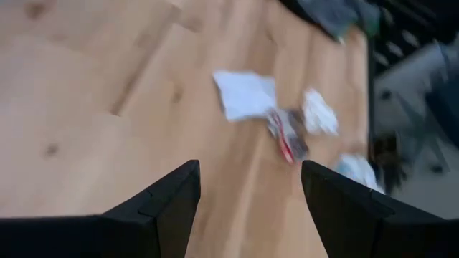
- the scraps seen at (244, 93) depth along approach from fingertips: 23.2 centimeters
